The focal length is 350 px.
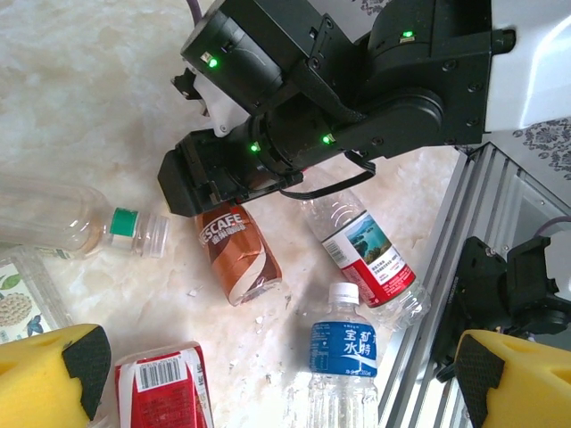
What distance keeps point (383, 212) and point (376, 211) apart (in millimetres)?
10

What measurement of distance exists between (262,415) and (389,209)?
299 millimetres

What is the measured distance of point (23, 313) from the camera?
0.243 meters

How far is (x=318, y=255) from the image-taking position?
0.413 metres

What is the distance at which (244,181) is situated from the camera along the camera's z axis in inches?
11.37

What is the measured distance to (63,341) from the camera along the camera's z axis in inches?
3.10

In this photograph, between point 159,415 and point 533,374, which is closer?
point 533,374

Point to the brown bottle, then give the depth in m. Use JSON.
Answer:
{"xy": [236, 254], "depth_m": 0.314}

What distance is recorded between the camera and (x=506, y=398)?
0.075 m

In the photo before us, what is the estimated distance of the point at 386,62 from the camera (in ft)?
0.564

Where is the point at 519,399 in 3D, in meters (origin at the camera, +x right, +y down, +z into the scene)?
(0.049, 0.037, 0.070)

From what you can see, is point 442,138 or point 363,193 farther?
point 363,193

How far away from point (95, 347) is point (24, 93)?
383mm

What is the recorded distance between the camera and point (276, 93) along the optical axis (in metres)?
0.208

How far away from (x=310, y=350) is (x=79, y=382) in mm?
289

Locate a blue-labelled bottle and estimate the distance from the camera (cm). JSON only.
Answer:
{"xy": [343, 352], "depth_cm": 31.7}

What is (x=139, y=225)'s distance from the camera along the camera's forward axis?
1.009 feet

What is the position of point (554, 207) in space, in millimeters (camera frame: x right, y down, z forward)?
(487, -17, 614)

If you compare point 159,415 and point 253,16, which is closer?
point 253,16
